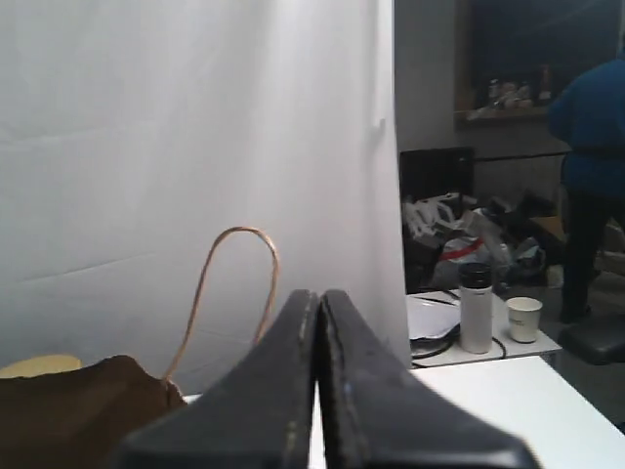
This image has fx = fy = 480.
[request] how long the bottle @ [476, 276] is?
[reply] 19.2 cm
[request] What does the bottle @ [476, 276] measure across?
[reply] 6.2 cm
